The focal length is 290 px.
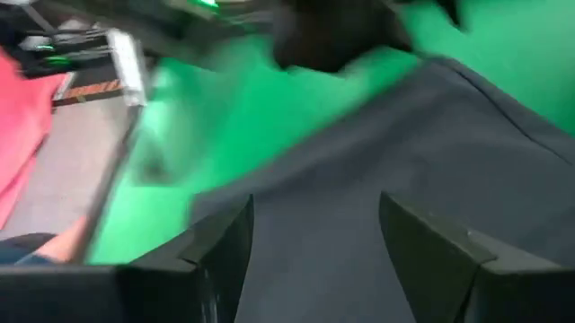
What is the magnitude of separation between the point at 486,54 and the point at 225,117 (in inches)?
12.31

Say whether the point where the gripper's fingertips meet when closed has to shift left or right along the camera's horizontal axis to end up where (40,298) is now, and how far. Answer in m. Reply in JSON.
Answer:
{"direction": "left", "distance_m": 0.040}

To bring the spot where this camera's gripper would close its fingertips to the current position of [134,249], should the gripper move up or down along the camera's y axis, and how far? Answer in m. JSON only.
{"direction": "down", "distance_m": 0.071}

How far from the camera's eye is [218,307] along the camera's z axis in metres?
0.070

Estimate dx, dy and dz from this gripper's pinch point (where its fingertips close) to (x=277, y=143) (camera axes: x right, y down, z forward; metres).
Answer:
(-0.020, -0.040, 0.217)

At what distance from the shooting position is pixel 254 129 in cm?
34.5

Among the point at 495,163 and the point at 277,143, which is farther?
the point at 277,143

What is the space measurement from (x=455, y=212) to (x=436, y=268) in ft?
0.523

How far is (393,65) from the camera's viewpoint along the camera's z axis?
34.8cm

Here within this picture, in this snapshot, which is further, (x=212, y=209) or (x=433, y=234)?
(x=212, y=209)

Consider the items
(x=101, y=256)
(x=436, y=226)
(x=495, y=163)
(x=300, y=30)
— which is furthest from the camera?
(x=101, y=256)

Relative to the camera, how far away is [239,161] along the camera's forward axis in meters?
0.325

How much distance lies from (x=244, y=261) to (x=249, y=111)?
0.950ft

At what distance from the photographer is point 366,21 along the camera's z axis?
139mm

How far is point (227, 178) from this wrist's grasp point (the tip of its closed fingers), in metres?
0.221

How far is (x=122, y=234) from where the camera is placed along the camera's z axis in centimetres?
31.1

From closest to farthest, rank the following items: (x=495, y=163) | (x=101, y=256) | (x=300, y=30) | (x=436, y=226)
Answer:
(x=436, y=226) < (x=300, y=30) < (x=495, y=163) < (x=101, y=256)

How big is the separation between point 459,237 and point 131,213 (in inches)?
13.16

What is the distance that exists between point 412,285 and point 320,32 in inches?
4.78

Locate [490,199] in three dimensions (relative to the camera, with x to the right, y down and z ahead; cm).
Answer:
(14.6, 2.7, 20.7)

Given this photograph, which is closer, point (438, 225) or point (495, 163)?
point (438, 225)

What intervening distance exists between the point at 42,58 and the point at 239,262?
0.630 meters

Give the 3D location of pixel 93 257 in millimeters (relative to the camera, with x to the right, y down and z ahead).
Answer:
(-202, 100, 304)

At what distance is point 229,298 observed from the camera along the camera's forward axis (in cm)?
7.8

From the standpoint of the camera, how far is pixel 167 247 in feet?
0.217

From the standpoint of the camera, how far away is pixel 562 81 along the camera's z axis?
0.931ft

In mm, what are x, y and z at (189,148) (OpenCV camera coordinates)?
(-118, -17, 355)
